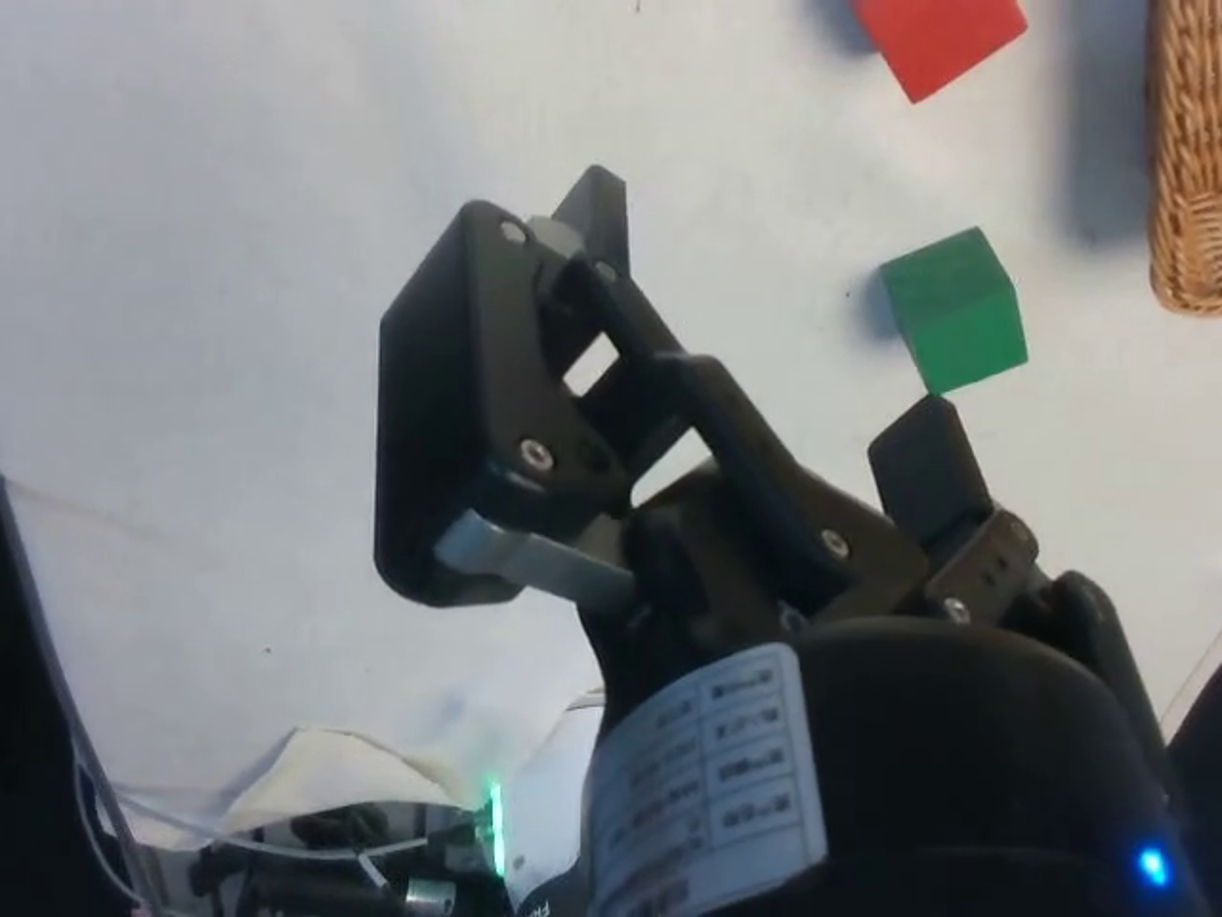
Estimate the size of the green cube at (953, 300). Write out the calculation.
True size: about 6.8 cm
Edges: (932, 246), (983, 377)
Apparent size = sqrt((983 - 932)^2 + (377 - 246)^2) = 141 px
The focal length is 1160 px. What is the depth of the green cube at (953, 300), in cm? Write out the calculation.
Depth = focal length * true size / apparent size = 1160 * 6.8 / 141 = 55.9 cm
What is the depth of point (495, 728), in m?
0.81
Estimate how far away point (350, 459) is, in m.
0.62
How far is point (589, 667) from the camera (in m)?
0.78
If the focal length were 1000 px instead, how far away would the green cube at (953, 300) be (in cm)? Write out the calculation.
Depth = focal length * true size / apparent size = 1000 * 6.8 / 141 = 48.2 cm
